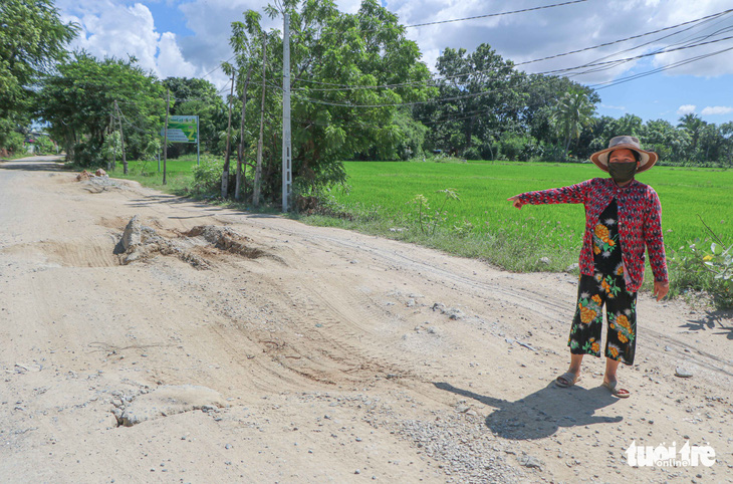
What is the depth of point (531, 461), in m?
2.69
